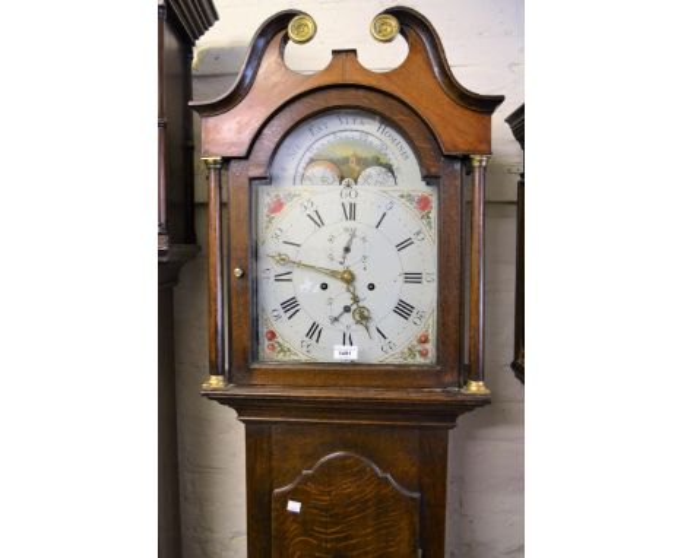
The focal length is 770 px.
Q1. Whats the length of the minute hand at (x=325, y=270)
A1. roughly 0.16 m

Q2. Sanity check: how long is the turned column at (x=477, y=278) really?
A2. roughly 0.43 m

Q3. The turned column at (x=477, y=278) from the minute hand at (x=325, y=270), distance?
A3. roughly 0.28 m

